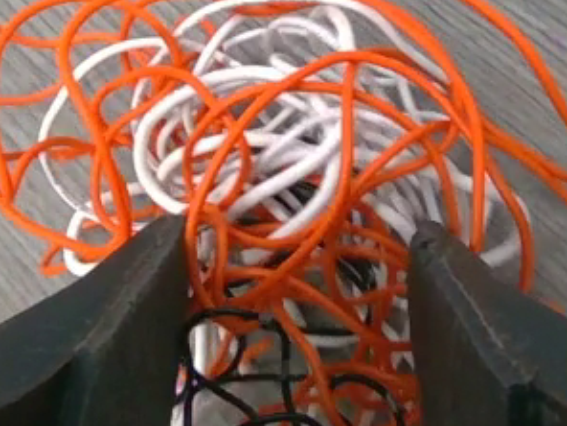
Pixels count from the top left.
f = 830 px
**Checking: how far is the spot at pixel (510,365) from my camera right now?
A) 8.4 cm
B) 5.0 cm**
A)

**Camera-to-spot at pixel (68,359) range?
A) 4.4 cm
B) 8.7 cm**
B)

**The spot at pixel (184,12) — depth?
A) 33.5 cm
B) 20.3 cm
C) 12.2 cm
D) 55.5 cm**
B)

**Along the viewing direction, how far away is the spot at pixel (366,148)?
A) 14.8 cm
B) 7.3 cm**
A)

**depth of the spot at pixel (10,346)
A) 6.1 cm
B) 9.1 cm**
B)

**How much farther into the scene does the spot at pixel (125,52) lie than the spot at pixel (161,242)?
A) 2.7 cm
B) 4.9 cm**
B)

